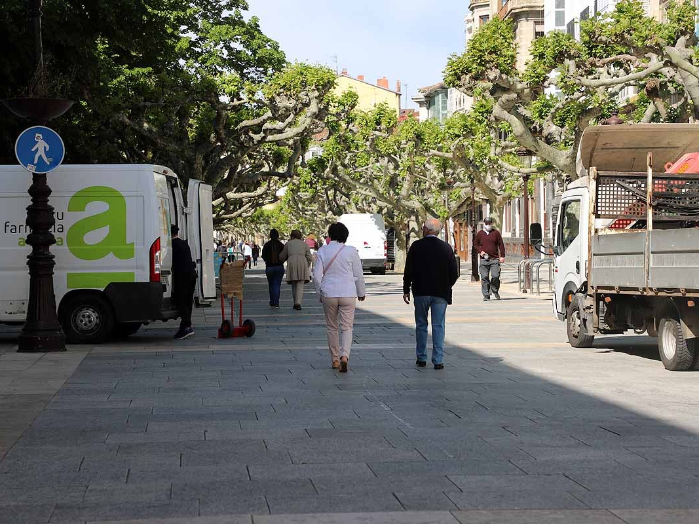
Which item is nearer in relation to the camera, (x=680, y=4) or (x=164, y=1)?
(x=680, y=4)

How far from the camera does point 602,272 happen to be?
1438cm

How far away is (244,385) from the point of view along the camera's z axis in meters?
11.4

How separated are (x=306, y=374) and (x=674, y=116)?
19.1 m

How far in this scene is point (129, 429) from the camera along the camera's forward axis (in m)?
8.62

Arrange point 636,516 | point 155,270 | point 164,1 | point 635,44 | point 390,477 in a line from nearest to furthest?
point 636,516, point 390,477, point 155,270, point 635,44, point 164,1

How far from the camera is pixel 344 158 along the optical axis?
54.5 m

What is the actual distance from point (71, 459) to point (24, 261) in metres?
9.56

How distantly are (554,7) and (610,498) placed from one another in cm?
5644

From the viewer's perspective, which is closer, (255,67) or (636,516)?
(636,516)

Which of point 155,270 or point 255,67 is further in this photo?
point 255,67

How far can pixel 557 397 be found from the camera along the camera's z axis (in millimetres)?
10464

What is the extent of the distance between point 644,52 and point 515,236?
44.7 meters

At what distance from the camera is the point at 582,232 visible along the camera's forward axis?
1618 cm

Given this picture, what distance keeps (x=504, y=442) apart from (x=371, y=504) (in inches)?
85.3

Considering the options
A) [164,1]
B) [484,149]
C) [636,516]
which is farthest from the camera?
[484,149]

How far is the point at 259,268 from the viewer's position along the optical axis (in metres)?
76.2

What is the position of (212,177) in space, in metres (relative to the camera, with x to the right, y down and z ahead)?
(-4.35, -2.68, 37.75)

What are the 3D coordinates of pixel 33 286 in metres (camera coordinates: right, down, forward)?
(-4.02, 0.31, 15.15)

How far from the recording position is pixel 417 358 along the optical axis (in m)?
13.2

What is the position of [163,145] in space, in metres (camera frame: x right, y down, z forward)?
(-5.58, -3.49, 35.66)

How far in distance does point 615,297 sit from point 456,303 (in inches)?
496

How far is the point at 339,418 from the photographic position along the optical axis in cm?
908
